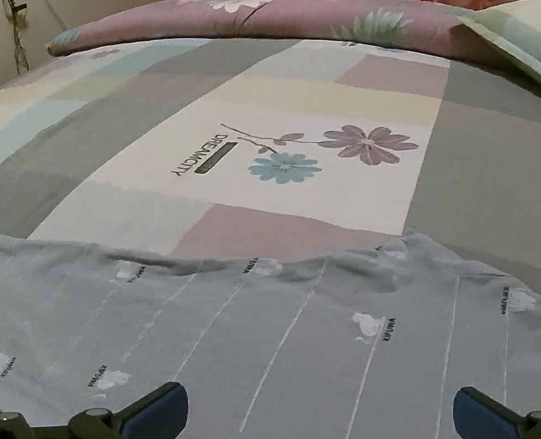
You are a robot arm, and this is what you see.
1. Which is the closer of the two, the bed at (x=504, y=178) or the spot at (x=276, y=145)?
the bed at (x=504, y=178)
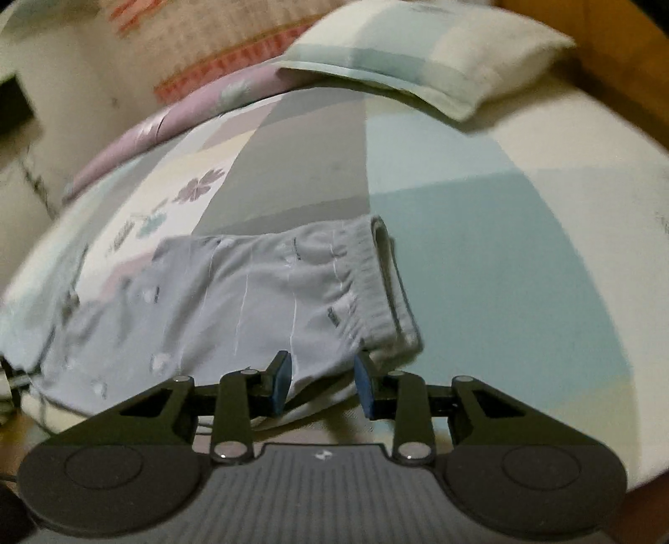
2. Which is the closer of the two, the spot at (x=319, y=107) or the bed at (x=502, y=251)?
the bed at (x=502, y=251)
